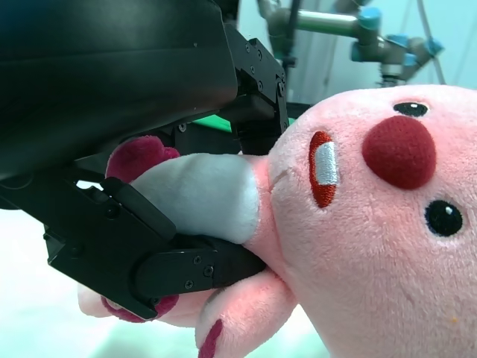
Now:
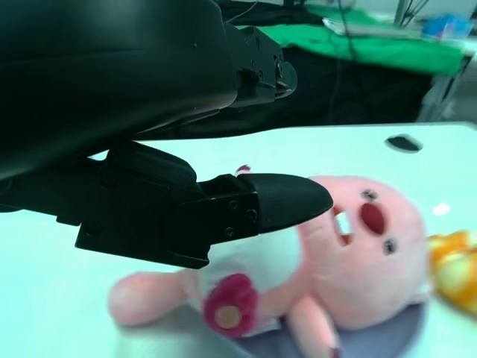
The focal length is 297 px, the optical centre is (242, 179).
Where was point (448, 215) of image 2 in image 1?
out of view
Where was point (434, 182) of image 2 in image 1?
out of view
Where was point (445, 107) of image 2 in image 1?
out of view
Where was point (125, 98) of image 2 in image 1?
on the gripper
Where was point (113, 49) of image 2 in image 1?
on the gripper
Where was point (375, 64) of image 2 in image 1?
out of view
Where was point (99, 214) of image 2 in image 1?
on the gripper
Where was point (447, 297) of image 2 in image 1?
out of view
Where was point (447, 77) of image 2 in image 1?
out of view
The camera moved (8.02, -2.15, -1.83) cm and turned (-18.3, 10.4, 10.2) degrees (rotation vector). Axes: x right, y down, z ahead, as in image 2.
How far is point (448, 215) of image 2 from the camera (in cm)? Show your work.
In image 1: out of view, so can't triangulate
Depth by eye ≈ 38.0 cm
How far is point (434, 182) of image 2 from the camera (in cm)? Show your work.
In image 1: out of view, so can't triangulate
Depth by eye ≈ 44.3 cm
